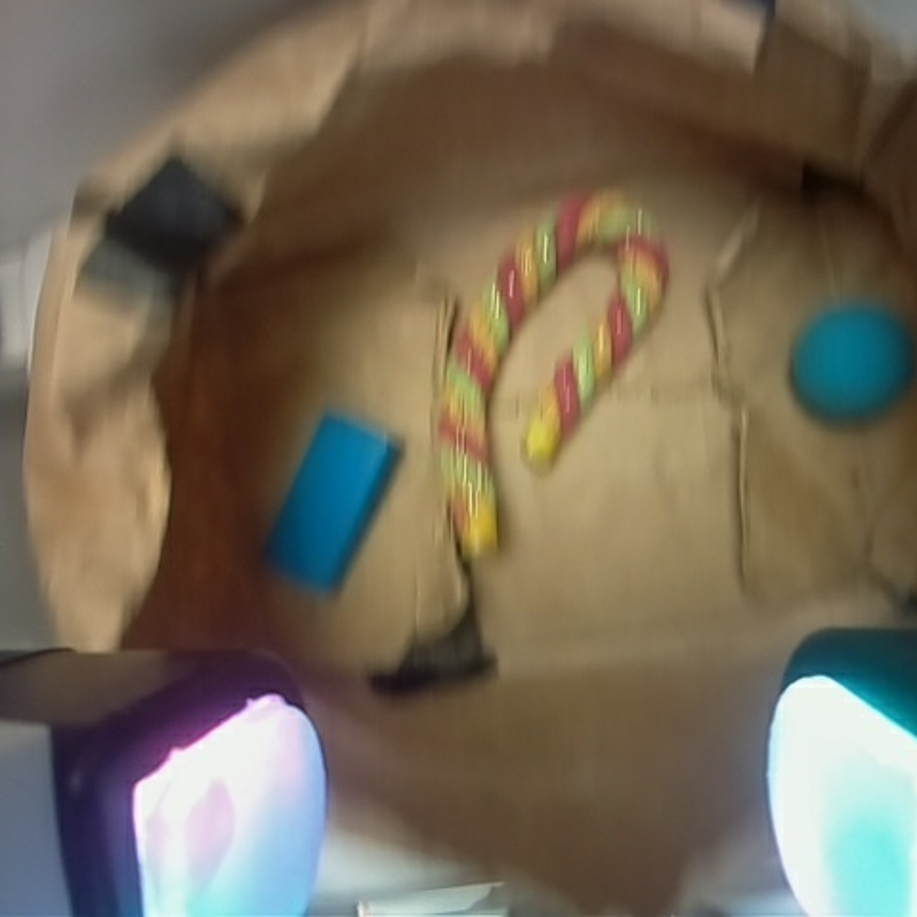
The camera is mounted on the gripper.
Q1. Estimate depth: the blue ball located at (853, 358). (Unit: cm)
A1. 21.4

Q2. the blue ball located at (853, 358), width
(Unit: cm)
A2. 4.1

